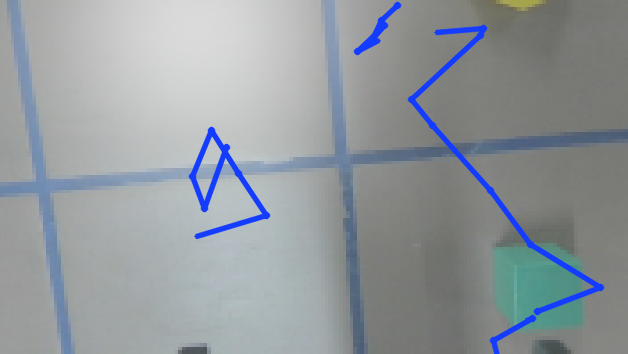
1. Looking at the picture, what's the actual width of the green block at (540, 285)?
The estimated width of the green block at (540, 285) is 6.5 cm.
